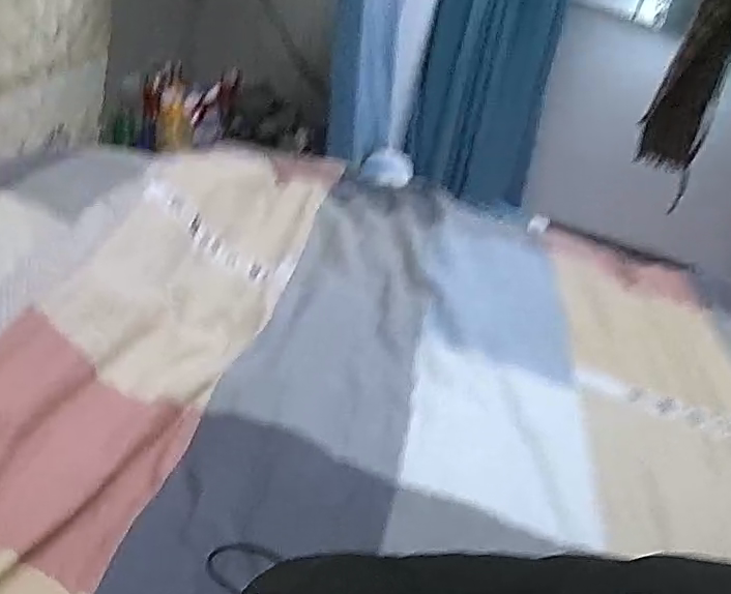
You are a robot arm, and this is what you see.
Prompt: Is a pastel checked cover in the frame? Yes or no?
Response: Yes.

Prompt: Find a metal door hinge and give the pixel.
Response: No metal door hinge in view, so I can't say.

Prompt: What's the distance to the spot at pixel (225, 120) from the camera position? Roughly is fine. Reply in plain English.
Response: The depth is 1164 millimeters.

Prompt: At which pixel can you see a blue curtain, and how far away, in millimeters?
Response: (499, 28), 1826 millimeters

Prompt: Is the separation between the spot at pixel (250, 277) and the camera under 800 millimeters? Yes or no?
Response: Yes.

